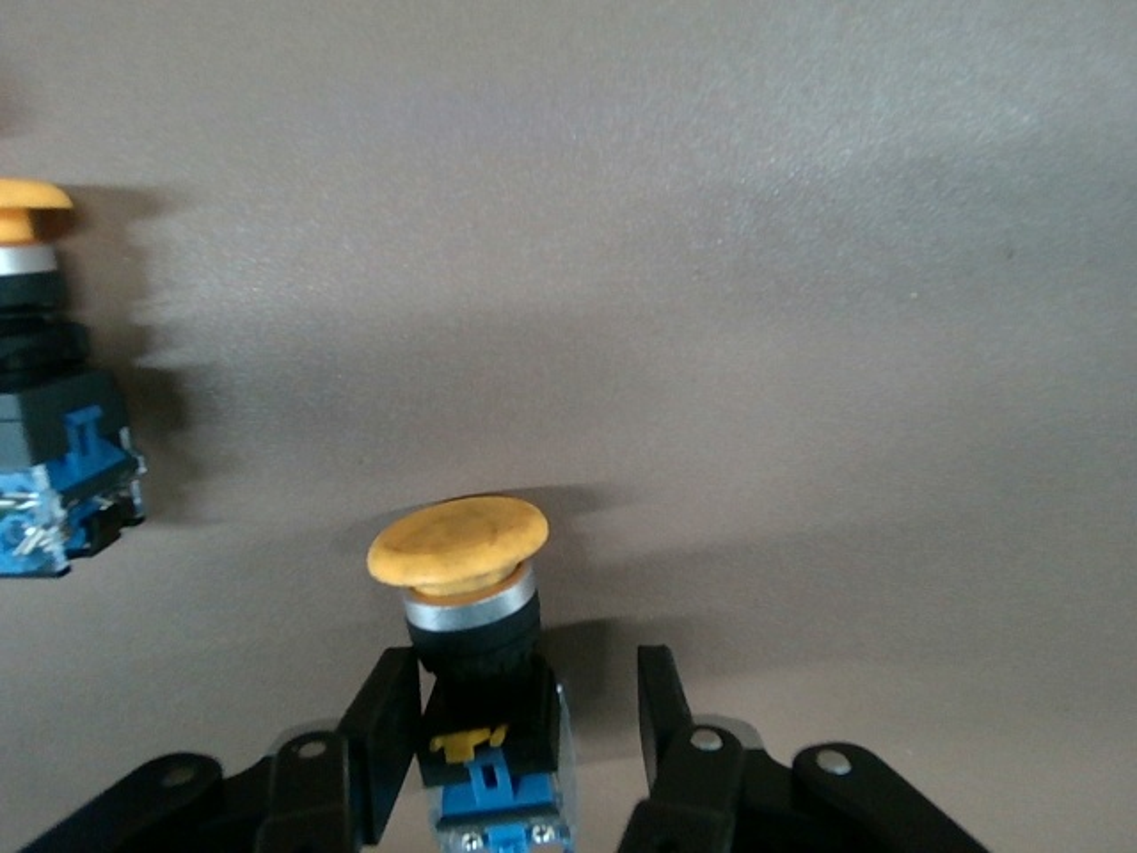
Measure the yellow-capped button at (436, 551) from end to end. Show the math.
Physical size ≈ 3.7 cm
Edges: (368, 565), (547, 529)
Size in the image = √((547 − 368)² + (565 − 529)²) = 183 px
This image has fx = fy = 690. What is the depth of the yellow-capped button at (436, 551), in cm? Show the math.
Distance = focal length × physical size / size in the image = 690 × 3.7 / 183 = 14.0 cm
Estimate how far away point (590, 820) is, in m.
0.185
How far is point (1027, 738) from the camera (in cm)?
17.7
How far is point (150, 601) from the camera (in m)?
0.173
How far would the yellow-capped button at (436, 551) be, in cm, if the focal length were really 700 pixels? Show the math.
Distance = focal length × physical size / size in the image = 700 × 3.7 / 183 = 14.2 cm
